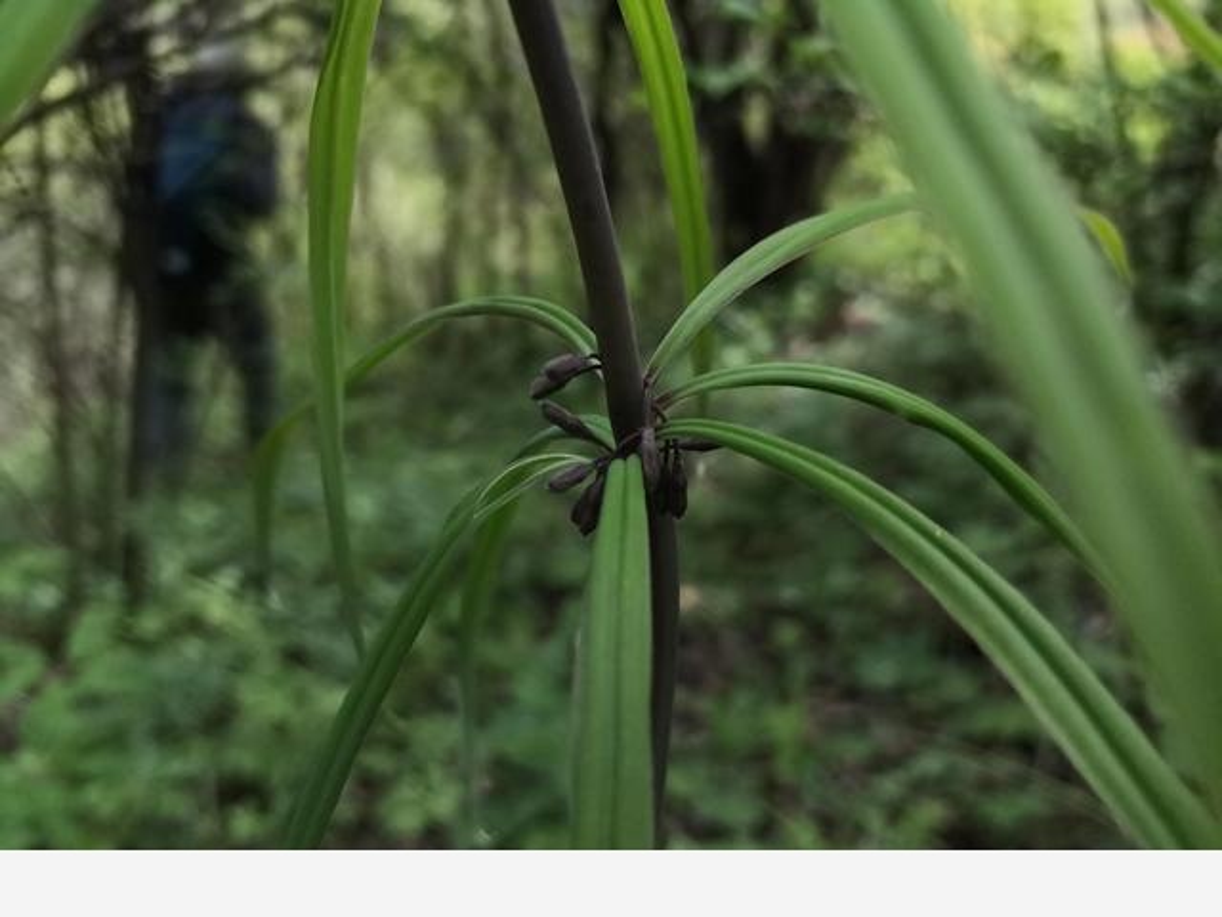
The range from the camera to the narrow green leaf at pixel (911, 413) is 0.331 m.
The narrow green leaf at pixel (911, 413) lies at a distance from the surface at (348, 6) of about 0.115 m.
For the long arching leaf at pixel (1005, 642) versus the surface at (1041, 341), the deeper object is the long arching leaf at pixel (1005, 642).
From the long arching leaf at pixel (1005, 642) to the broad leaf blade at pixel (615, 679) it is 0.059 m.
